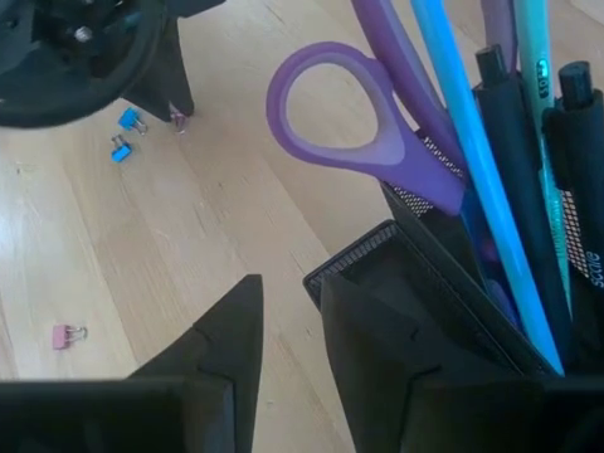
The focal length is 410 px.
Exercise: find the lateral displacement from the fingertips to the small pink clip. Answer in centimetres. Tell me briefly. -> Roughly 14.7 centimetres left for the small pink clip.
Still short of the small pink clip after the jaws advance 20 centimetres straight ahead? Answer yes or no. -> No.
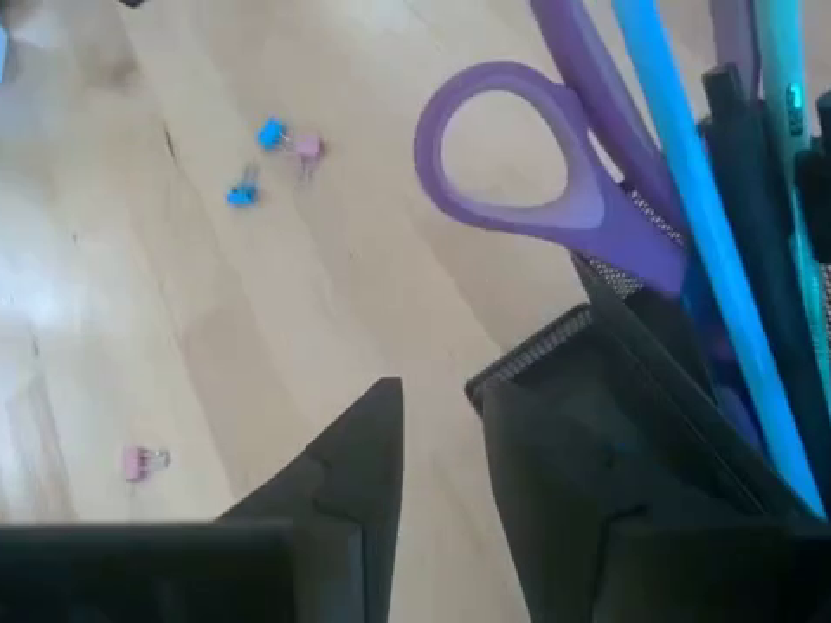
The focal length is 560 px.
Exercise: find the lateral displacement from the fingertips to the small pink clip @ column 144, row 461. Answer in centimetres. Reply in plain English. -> Roughly 14.3 centimetres left for the small pink clip @ column 144, row 461.
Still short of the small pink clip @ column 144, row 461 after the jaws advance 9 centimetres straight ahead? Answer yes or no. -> Yes.
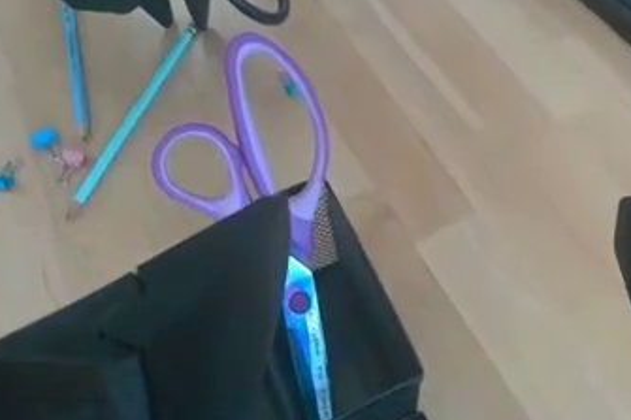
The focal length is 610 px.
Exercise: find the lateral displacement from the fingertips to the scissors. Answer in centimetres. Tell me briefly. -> Roughly 8.2 centimetres left for the scissors.
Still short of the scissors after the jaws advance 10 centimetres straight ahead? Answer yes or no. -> Yes.
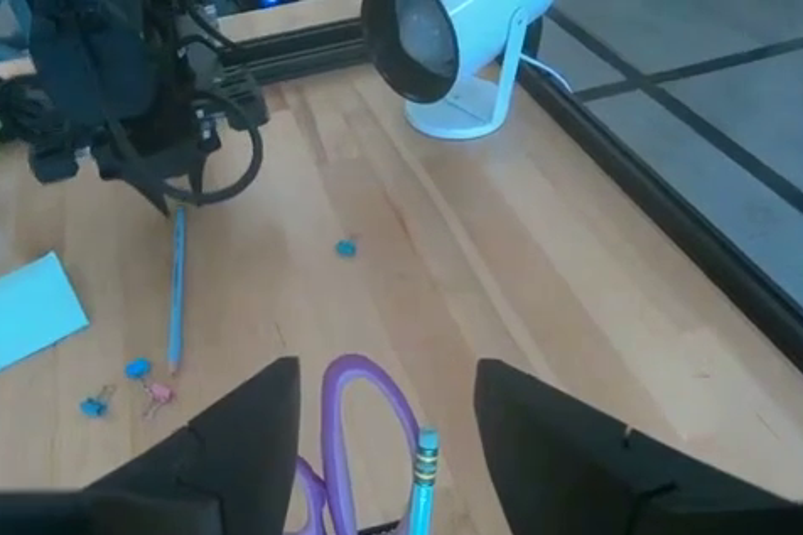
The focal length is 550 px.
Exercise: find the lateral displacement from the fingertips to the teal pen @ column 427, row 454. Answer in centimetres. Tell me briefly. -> Roughly 2.1 centimetres right for the teal pen @ column 427, row 454.
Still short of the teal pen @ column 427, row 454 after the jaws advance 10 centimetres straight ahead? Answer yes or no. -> No.
